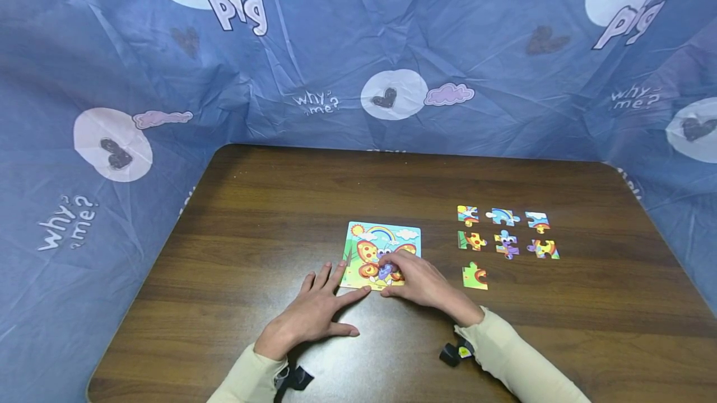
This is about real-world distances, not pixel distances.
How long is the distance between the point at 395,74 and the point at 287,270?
434 millimetres

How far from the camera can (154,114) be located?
1.567ft

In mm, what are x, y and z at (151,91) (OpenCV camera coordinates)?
(-311, -182, 418)

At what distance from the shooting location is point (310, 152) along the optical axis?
714mm

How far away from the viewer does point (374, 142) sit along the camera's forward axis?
67.9 cm

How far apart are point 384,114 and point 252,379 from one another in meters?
0.53

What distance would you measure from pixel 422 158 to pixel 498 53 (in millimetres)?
299

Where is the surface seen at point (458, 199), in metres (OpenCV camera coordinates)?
(0.216, -0.007, 0.630)

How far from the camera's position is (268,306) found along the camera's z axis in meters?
0.48

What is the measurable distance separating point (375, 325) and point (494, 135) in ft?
1.67

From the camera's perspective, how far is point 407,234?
0.57 meters

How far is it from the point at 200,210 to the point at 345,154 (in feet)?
1.18

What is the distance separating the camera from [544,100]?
0.52 m

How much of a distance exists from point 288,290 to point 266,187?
0.27 metres

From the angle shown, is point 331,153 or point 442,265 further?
point 331,153

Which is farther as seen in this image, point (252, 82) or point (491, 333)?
point (252, 82)

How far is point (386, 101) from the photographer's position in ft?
1.78

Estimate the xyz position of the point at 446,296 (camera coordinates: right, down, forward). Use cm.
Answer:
(12.6, 15.6, 41.9)

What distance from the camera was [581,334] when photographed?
0.46 meters

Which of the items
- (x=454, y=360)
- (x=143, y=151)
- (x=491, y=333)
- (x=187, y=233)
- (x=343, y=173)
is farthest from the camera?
(x=343, y=173)

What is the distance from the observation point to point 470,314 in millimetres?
401

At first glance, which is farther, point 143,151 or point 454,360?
point 143,151

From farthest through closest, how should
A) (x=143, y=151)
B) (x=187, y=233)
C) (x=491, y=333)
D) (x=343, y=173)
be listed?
1. (x=343, y=173)
2. (x=187, y=233)
3. (x=143, y=151)
4. (x=491, y=333)
